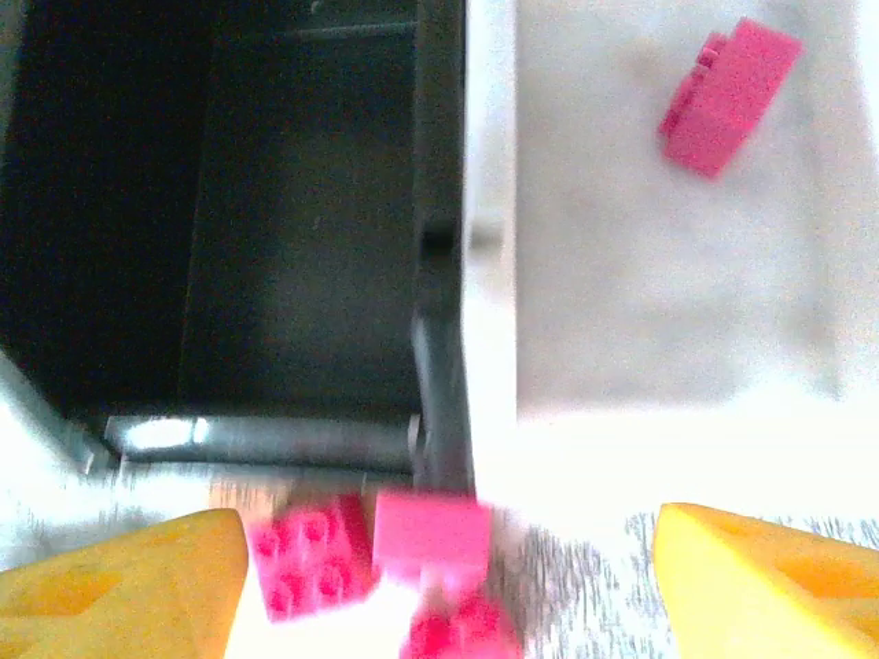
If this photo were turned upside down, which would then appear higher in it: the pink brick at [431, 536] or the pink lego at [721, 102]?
the pink brick
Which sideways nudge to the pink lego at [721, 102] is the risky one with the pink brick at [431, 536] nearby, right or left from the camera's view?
left
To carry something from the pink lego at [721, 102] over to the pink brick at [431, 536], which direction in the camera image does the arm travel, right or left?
left
